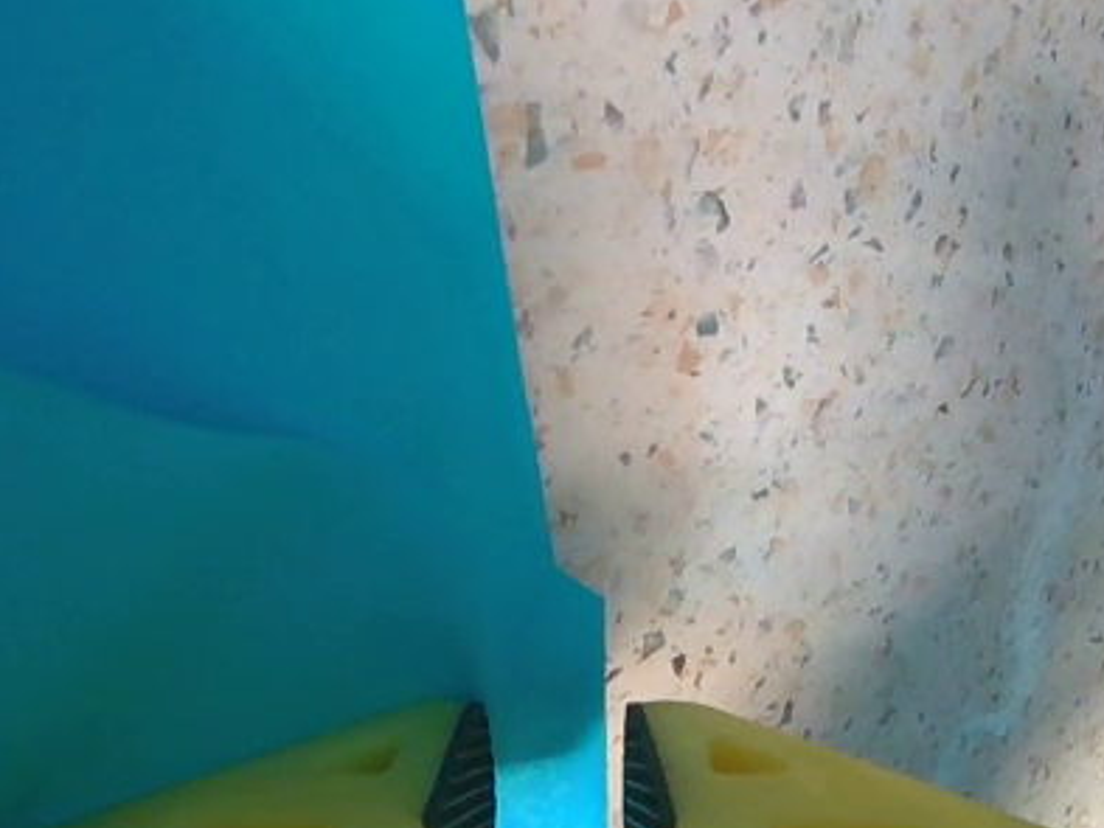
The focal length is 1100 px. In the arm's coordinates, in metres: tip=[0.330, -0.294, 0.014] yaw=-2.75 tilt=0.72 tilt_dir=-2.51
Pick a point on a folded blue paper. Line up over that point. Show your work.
Folded blue paper: at (57, 242)
Spot straight below the gripper: (527, 737)
Offset right in the image: about -0.033 m
Offset up in the image: about 0.048 m
Image right, in the arm's axes = (cos(yaw), sin(yaw)) = (cos(-2.75), sin(-2.75)) = (-0.924, -0.382)
Image up, in the arm's axes = (-sin(yaw), cos(yaw)) = (0.382, -0.924)
Move = offset right * image right + offset up * image up = -0.033 * (-0.924, -0.382) + 0.048 * (0.382, -0.924) = (0.049, -0.032) m
Target = tip + move = (0.330, -0.294) + (0.049, -0.032) = (0.379, -0.326) m
Distance to move = sqrt(0.049^2 + (-0.032)^2) = 0.059 m
Lined up before the move (within 0.02 m)? 0.059 >= 0.02, so no
